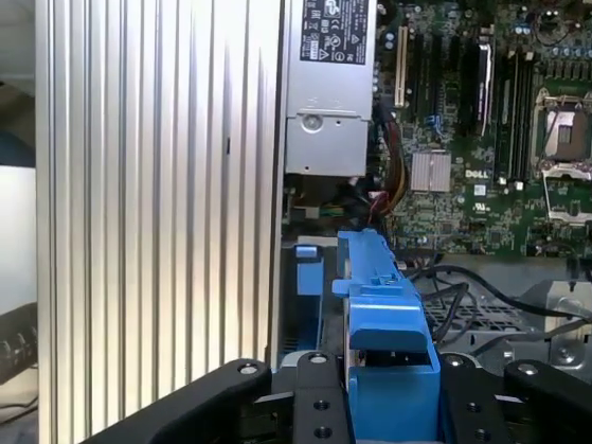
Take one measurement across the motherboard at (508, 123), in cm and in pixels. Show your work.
Physical span ≈ 29.4 cm
Opposite edges: (505, 255), (511, 2)
Apparent span = sqrt((511 - 505)^2 + (255 - 2)^2) = 253 px
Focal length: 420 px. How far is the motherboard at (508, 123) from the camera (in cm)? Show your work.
Depth = focal length * physical span / apparent span = 420 * 29.4 / 253 = 48.8 cm
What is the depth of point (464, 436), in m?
0.08
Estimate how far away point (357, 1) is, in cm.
32.7
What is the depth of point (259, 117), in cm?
50.8
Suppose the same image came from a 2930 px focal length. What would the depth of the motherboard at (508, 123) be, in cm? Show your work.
Depth = focal length * physical span / apparent span = 2930 * 29.4 / 253 = 340.5 cm
